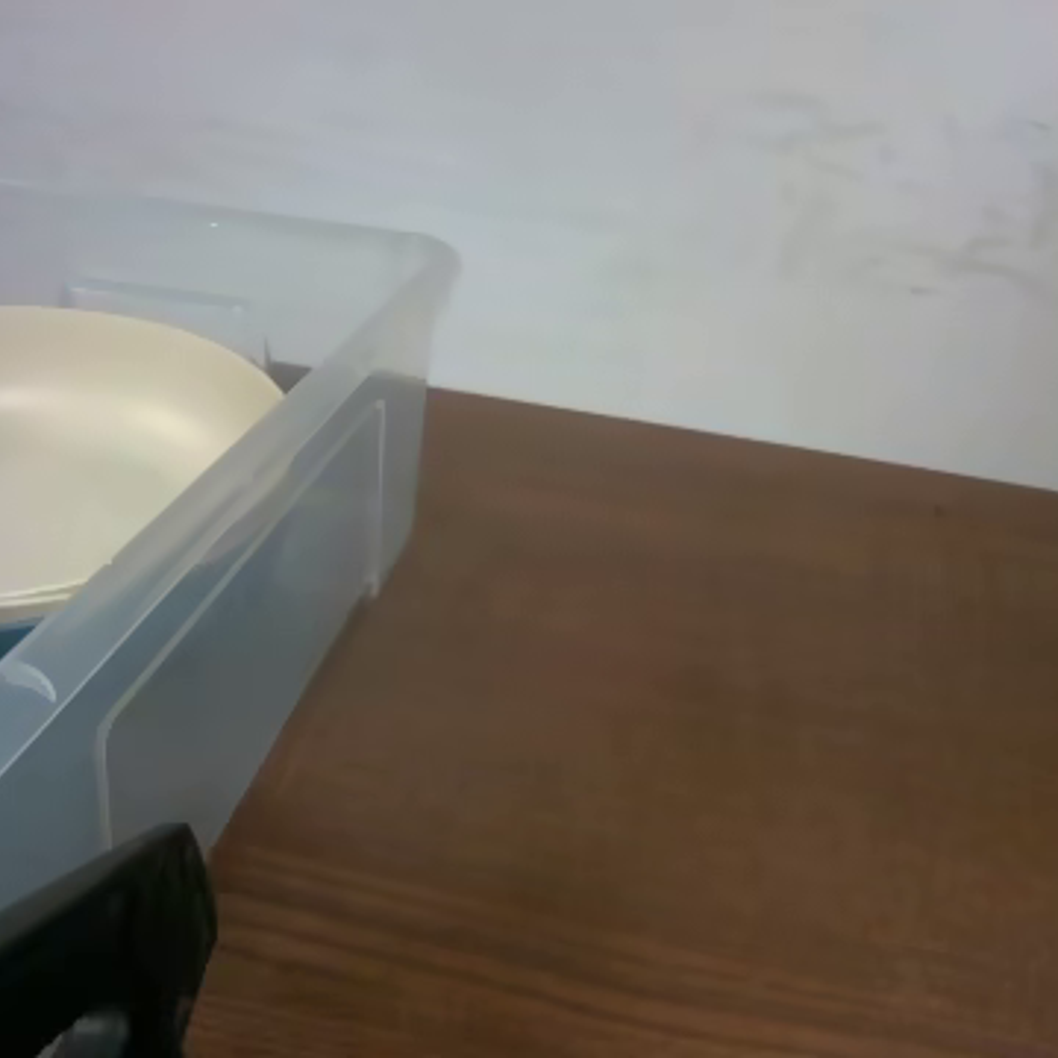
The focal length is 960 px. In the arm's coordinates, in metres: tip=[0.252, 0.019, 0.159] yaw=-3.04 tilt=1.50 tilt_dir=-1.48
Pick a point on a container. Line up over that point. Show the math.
Container: pixel (110, 733)
Going straight down, the gripper lands: below the image
Error right in the image ≈ -0.111 m
Error up in the image ≈ 0.089 m
Image right, in the arm's axes = (cos(yaw), sin(yaw)) = (cos(-3.04), sin(-3.04)) = (-0.995, -0.101)
Image up, in the arm's axes = (-sin(yaw), cos(yaw)) = (0.101, -0.995)
Move = error right · image right + error up · image up = -0.111 · (-0.995, -0.101) + 0.089 · (0.101, -0.995) = (0.119, -0.077) m
New position = tip + move = (0.252, 0.019) + (0.119, -0.077) = (0.371, -0.058) m
Length of the move = √(0.119² + (-0.077)²) = 0.142 m
Already lined up (within 0.02 m)? 0.142 ≥ 0.02, so no
